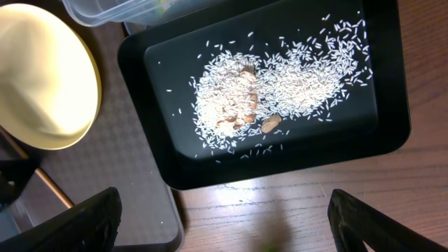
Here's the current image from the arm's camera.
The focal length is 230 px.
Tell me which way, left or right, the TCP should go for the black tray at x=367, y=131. Right.
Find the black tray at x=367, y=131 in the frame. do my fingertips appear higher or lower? In the frame, the fingertips appear lower than the black tray at x=367, y=131.
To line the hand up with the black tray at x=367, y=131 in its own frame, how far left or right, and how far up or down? Move the gripper 167 mm right and 44 mm down.
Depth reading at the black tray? Its depth is about 260 mm.
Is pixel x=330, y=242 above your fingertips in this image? No.
